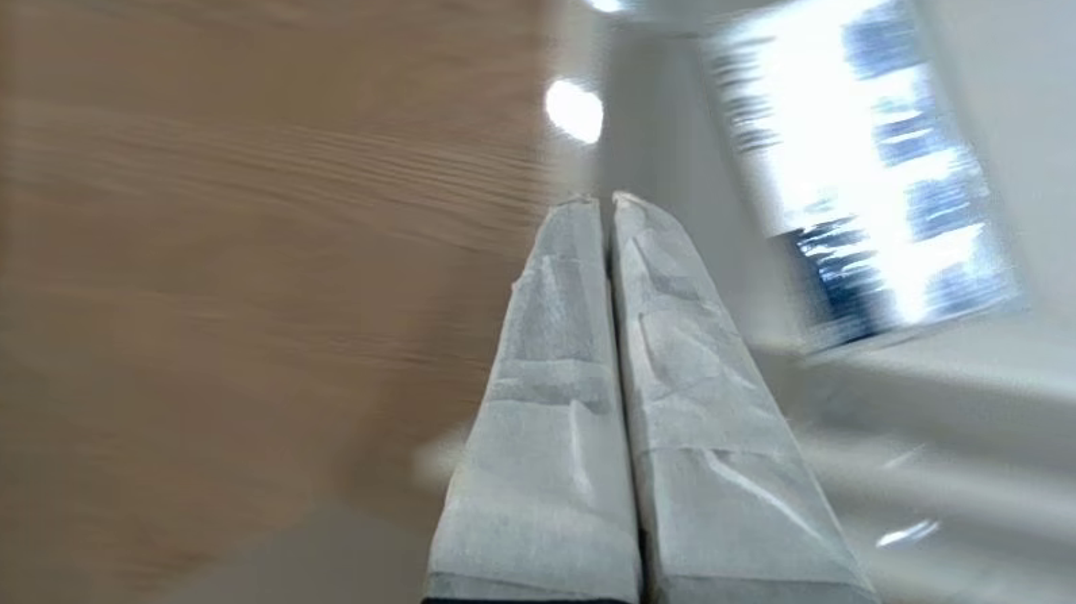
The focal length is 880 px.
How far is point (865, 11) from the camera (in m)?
0.45
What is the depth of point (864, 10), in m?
0.45
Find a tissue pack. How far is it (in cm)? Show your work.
Pixel: (856, 164)
Edge pixels: (754, 203), (960, 123)
Size in the image = sqrt((960 - 754)^2 + (203 - 123)^2) = 221 px
Real size ≈ 11.0 cm
Distance from the camera = focal length * real size / size in the image = 880 * 11.0 / 221 = 43.8 cm
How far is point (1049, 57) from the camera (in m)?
0.45
